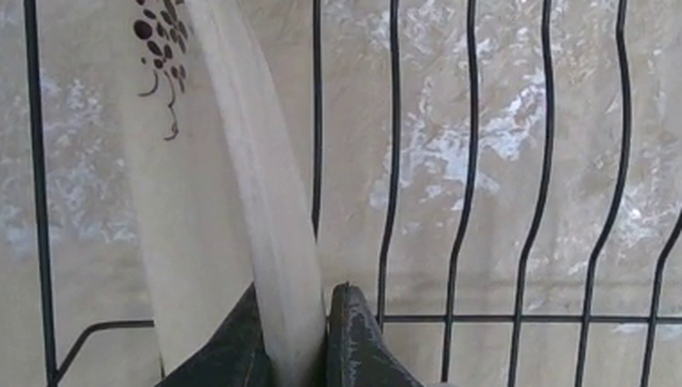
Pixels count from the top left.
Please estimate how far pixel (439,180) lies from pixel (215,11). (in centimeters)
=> approx 18.5 centimeters
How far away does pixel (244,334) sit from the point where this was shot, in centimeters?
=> About 11.3 centimeters from the camera.
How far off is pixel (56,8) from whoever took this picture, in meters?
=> Its depth is about 0.270 meters.
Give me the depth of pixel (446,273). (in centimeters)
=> Depth: 30.5 centimeters.
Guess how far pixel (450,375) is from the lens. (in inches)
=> It's about 12.4 inches away.
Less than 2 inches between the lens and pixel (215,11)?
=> no
